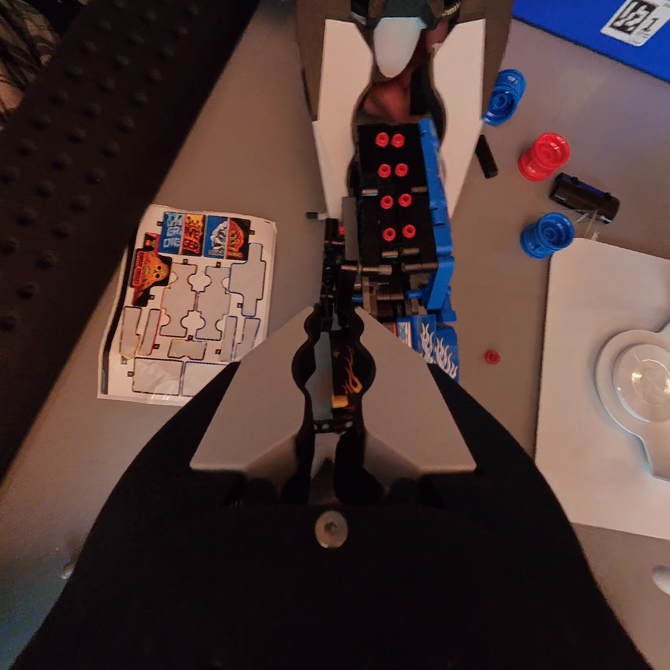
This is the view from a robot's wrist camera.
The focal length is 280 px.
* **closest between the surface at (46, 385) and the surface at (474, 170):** the surface at (46, 385)
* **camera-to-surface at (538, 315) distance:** 0.233 meters
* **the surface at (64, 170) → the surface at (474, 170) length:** 0.310 meters
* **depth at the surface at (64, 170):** 0.188 meters
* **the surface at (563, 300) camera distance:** 0.234 meters
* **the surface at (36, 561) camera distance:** 0.174 meters
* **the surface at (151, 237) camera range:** 0.208 meters
